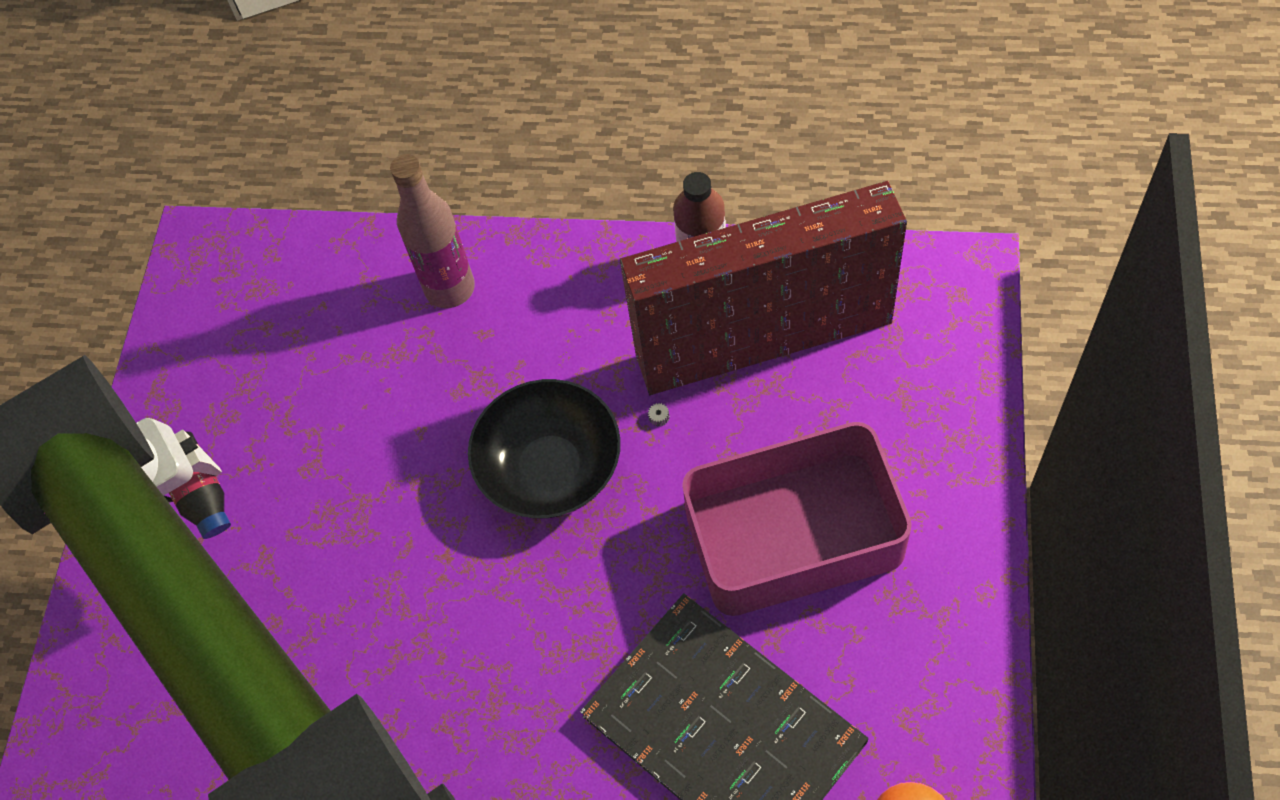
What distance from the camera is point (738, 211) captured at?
2555mm

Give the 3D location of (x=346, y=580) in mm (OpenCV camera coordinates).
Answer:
(-308, 189, 1514)

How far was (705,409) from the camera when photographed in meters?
1.57

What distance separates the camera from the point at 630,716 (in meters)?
1.40

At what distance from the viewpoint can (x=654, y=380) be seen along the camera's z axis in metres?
1.56

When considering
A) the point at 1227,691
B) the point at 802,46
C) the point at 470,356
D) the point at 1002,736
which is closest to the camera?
the point at 1227,691

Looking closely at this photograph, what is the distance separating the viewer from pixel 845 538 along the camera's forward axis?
148.9 cm

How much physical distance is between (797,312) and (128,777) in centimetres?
82.5

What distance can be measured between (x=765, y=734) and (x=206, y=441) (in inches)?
27.45

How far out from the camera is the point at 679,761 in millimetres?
1380

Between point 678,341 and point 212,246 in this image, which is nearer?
point 678,341

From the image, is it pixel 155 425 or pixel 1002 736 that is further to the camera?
pixel 1002 736

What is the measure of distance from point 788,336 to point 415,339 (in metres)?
0.42

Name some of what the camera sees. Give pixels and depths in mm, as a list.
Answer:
- bin (796, 518): 1503 mm
- gear (658, 415): 1561 mm

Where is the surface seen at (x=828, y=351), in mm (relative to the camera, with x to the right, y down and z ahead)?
(208, -54, 1594)

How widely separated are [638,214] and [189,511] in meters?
1.32

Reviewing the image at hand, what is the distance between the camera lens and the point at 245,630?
3.187 feet

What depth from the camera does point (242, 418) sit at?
1.61 m
